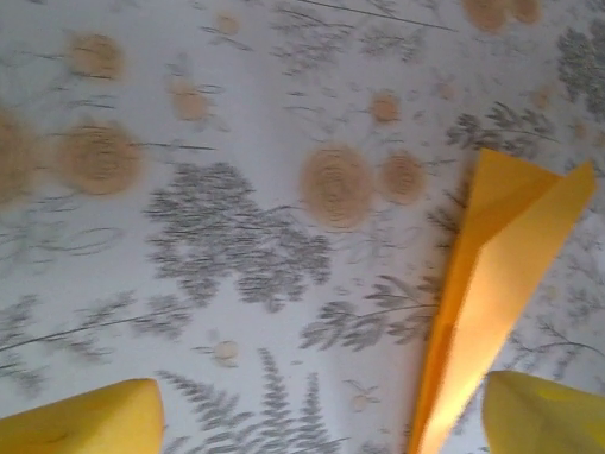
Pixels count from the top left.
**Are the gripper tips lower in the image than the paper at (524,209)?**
yes

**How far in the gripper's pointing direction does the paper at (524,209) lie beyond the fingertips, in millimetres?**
157

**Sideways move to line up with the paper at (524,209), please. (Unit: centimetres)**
right 11.1

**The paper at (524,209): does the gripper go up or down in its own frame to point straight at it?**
down

